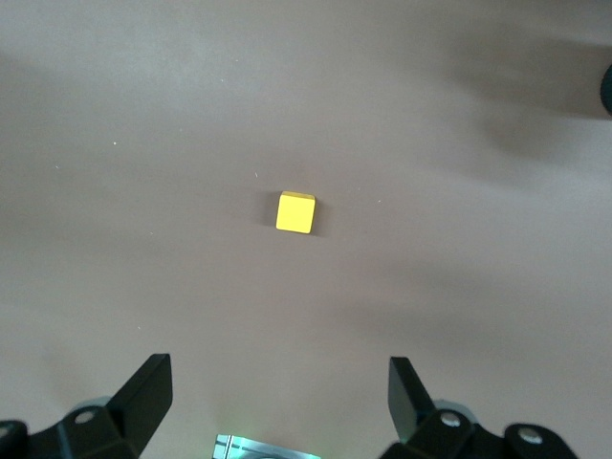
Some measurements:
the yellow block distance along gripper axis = 36.8 cm
